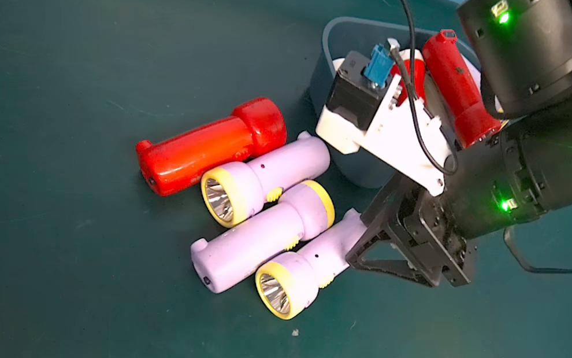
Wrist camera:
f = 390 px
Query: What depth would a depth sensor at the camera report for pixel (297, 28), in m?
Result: around 0.476 m
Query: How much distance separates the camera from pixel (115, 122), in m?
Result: around 0.348 m
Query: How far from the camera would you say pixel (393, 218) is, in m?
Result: around 0.247 m
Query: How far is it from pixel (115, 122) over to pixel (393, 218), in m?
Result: around 0.235 m
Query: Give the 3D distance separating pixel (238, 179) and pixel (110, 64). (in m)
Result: around 0.146 m
